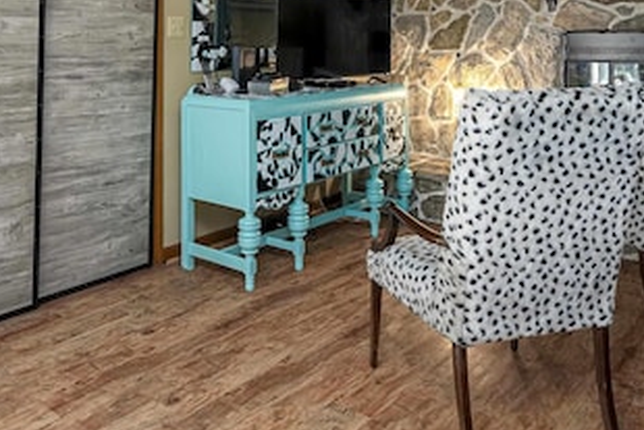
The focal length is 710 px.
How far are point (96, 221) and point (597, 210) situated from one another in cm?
227

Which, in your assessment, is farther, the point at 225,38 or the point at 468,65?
the point at 468,65

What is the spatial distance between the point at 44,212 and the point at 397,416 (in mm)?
1784

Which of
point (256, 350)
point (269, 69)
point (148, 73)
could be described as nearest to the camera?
point (256, 350)

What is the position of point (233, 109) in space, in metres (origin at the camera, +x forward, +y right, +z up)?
(3.42, -0.43, 0.52)

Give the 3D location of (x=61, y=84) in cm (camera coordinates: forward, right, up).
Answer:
(308, -117, 59)

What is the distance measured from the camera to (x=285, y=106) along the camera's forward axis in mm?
3530

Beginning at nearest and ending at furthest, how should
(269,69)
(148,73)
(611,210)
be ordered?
(611,210) → (148,73) → (269,69)

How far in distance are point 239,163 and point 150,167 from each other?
0.50 metres

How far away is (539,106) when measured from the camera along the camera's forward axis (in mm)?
1907

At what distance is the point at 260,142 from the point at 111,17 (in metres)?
0.93

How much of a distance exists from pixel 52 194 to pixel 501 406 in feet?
6.75

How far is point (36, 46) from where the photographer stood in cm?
290

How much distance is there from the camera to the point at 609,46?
418 cm

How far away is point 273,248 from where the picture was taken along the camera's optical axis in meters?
4.12

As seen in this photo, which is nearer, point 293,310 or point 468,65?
point 293,310

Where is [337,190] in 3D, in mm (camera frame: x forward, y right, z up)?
(4882, 102, 182)

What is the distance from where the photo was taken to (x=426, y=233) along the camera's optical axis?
2312mm

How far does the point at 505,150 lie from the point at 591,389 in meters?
1.11

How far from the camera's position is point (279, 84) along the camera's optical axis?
388cm

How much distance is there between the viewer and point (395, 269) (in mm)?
2423

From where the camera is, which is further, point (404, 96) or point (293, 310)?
point (404, 96)

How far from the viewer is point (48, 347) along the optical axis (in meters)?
2.80
